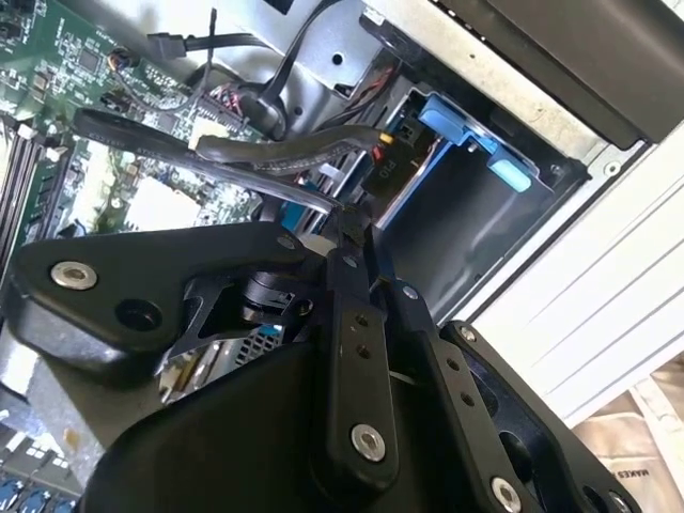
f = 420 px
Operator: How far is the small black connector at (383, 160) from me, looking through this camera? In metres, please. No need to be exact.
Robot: roughly 0.15 metres
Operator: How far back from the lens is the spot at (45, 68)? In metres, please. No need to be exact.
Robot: roughly 0.28 metres
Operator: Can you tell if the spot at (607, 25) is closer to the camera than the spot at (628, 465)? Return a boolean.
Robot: true
